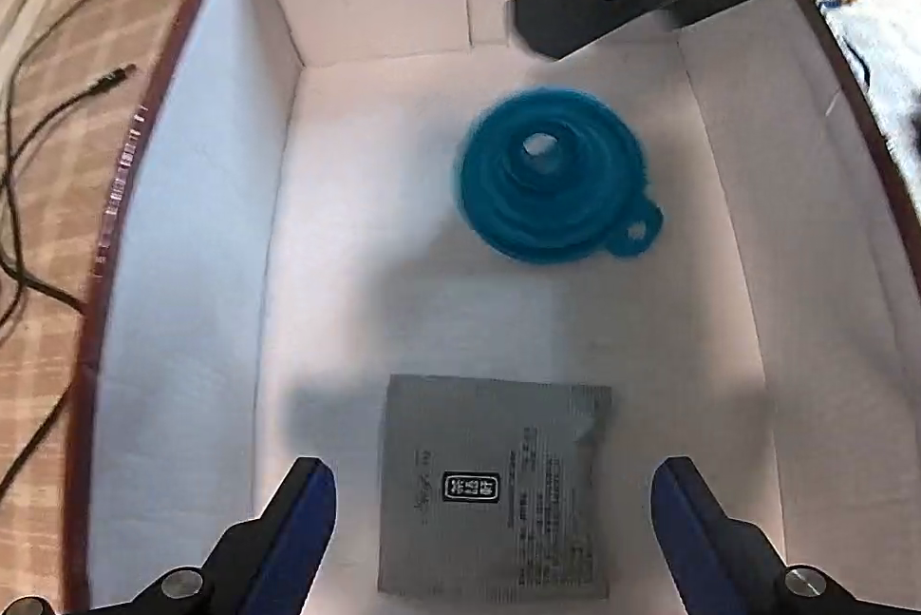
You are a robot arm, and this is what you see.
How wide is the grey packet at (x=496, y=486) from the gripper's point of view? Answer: Approximately 0.070 m.
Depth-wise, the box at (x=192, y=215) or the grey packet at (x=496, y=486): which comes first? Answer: The box.
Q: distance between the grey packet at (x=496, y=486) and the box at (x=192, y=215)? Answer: Approximately 0.126 m.
